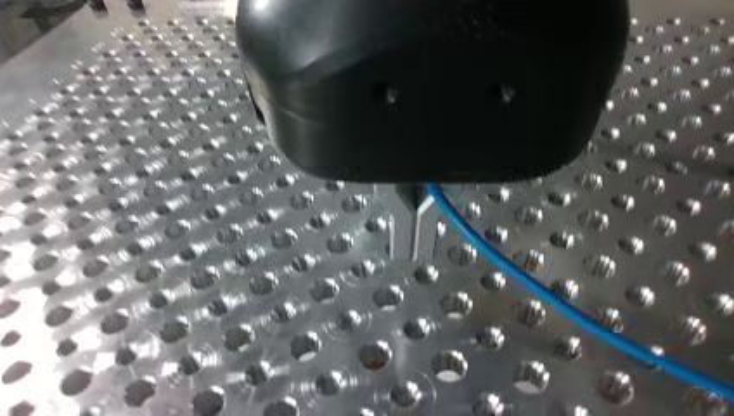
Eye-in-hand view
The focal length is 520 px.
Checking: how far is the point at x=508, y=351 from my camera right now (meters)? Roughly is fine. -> 0.14m
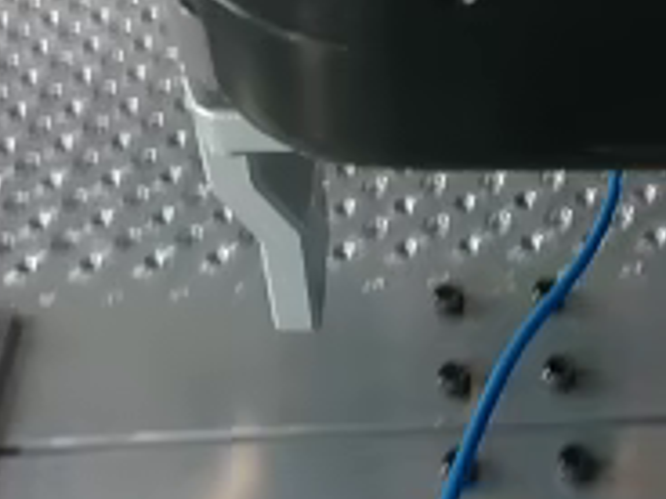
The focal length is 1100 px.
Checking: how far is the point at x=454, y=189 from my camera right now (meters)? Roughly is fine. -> 0.37m
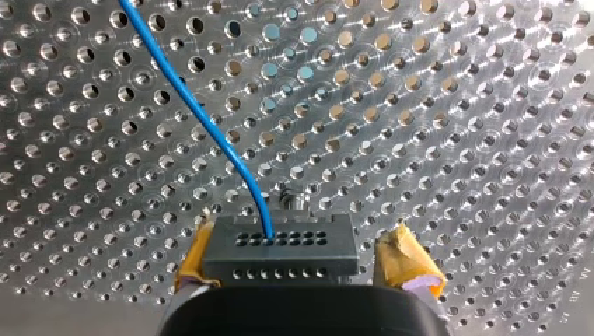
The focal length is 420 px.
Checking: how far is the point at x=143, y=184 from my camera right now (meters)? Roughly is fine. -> 0.27m
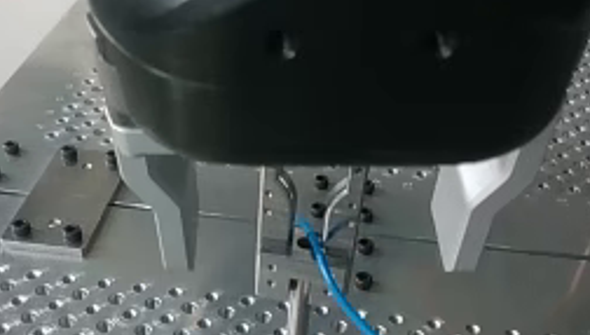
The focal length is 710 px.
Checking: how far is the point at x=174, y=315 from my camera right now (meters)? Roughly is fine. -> 0.37m
